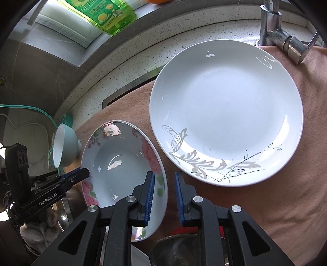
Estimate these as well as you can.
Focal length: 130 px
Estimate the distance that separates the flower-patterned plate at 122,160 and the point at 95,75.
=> The distance is about 0.294 m.
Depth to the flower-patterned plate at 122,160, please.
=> 0.188 m from the camera.
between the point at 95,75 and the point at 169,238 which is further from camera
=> The point at 95,75.
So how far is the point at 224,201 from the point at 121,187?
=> Somewhere around 0.149 m.
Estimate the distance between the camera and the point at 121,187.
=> Roughly 0.184 m from the viewpoint.
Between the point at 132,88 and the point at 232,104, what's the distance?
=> Straight line: 0.204 m.
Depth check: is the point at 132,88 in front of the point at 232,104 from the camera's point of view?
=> no
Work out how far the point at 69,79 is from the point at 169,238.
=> Looks like 0.471 m.
